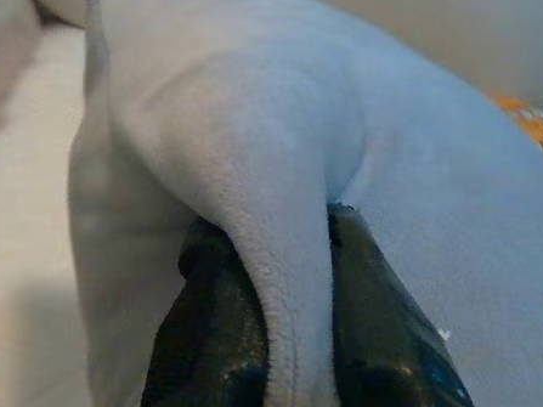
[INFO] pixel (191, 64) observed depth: 9.7cm
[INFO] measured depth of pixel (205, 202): 6.9cm
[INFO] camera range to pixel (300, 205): 6.8cm
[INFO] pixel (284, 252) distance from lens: 6.4cm
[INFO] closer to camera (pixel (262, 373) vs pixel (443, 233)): Pixel (262, 373)
